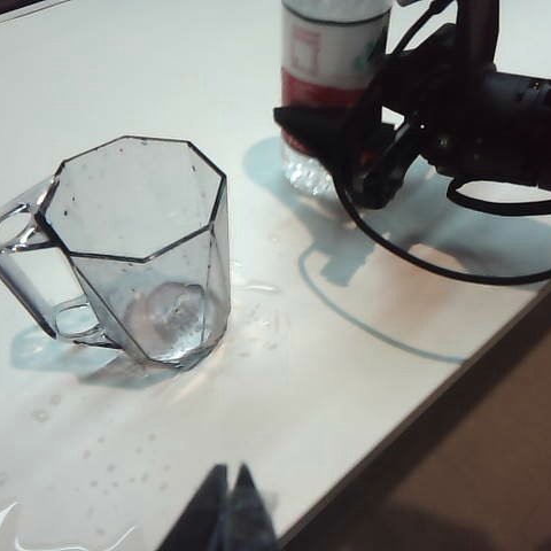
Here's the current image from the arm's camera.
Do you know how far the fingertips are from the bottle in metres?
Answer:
About 0.248 m
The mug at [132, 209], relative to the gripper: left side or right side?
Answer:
Left
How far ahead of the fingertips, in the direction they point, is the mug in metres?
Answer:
About 0.192 m
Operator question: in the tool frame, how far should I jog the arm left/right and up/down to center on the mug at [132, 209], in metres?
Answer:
Left: 0.071 m / down: 0.023 m
